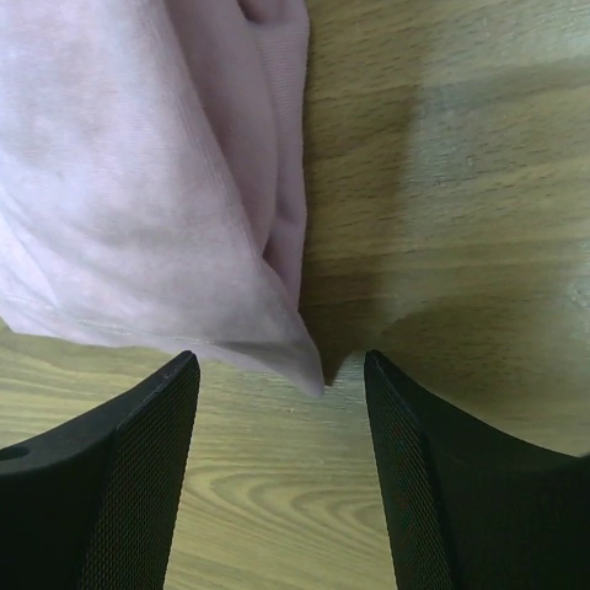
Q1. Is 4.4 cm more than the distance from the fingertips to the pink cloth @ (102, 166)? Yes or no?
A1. no

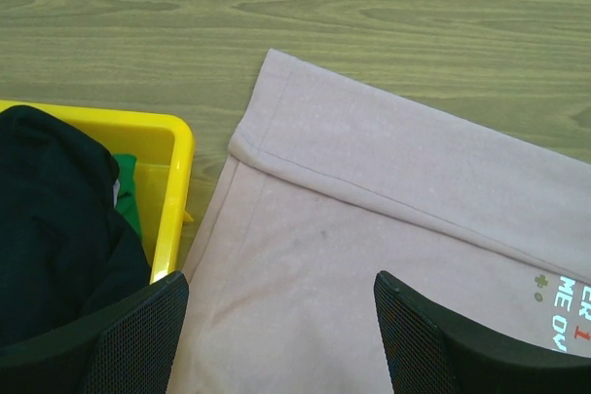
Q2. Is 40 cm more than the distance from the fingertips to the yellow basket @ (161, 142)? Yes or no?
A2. yes

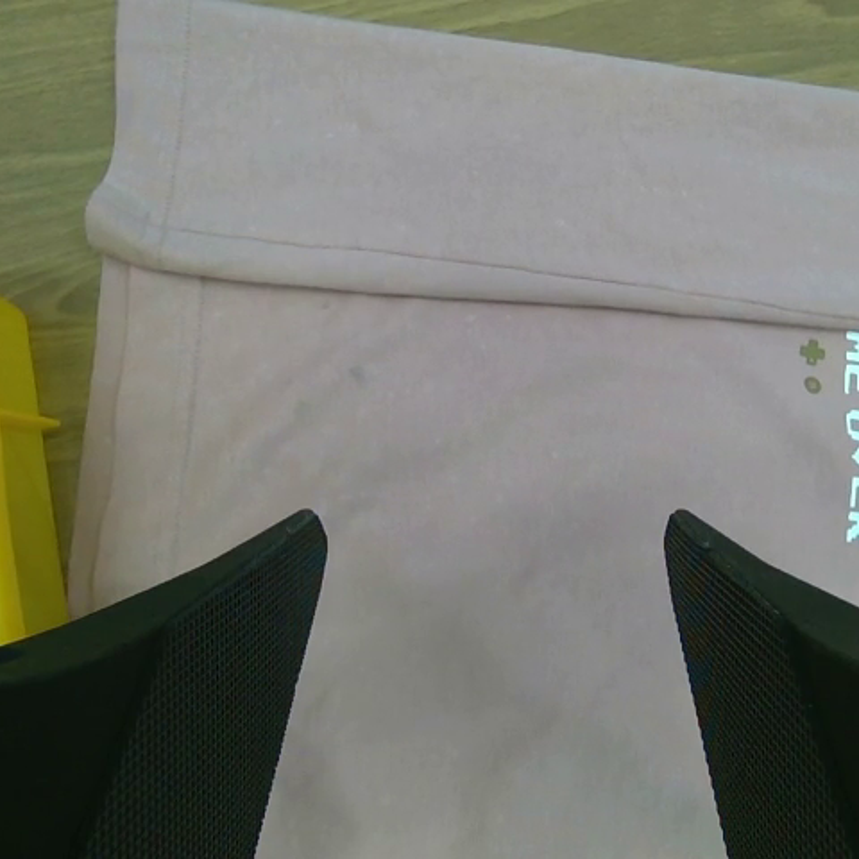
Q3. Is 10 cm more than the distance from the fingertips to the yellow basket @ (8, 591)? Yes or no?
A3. no

